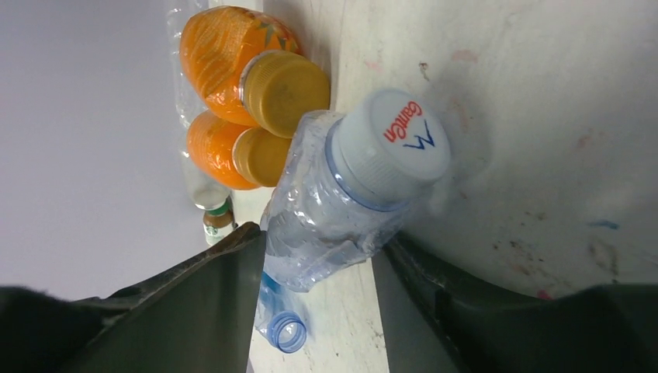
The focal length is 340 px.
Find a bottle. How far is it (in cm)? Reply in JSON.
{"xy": [368, 159], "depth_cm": 8.7}
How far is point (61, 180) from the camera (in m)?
0.48
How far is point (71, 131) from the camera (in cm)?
45.6
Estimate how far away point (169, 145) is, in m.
0.53
